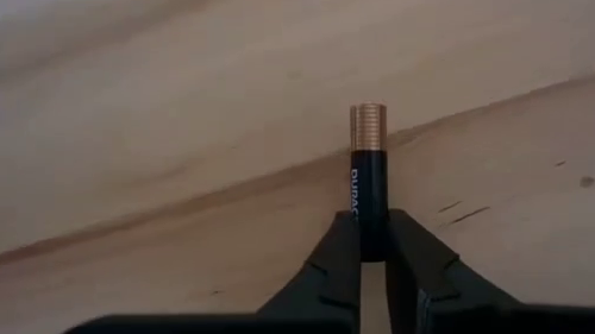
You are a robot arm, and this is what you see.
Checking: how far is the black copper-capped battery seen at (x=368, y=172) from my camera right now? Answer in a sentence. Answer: The estimated depth of the black copper-capped battery seen at (x=368, y=172) from the camera is 10.4cm.
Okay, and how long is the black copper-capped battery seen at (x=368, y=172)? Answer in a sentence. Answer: The maximum extent of the black copper-capped battery seen at (x=368, y=172) is roughly 4.3cm.
